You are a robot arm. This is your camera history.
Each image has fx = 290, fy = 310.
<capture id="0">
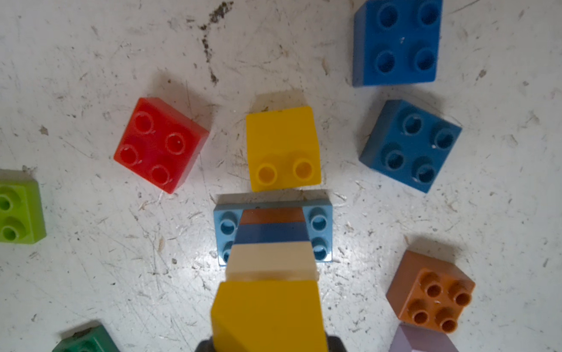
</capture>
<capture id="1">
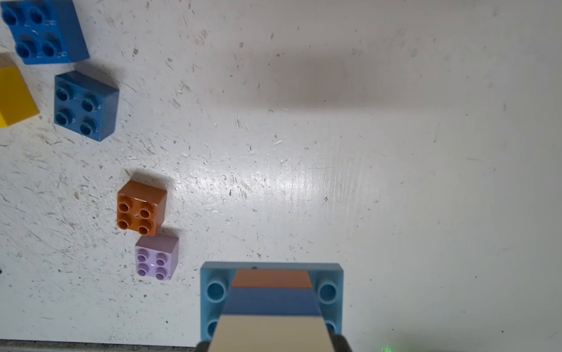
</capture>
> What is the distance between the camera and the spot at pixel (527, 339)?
about 30.9 centimetres
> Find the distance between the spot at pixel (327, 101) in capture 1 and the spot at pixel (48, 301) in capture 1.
about 33.8 centimetres
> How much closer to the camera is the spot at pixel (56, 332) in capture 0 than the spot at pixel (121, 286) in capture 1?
10.5 centimetres
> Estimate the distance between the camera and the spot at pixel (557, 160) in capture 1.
about 22.7 centimetres
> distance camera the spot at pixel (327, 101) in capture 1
about 20.5 centimetres
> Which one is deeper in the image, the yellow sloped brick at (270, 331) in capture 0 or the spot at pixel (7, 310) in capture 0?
the spot at pixel (7, 310) in capture 0
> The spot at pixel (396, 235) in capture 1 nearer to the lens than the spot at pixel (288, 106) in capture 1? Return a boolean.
false
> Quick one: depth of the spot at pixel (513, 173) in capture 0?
about 16.8 centimetres
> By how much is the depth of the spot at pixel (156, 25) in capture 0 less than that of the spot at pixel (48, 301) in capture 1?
14.3 centimetres
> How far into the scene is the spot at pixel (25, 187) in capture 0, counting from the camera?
about 14.6 centimetres
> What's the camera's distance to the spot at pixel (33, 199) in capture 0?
about 15.1 centimetres
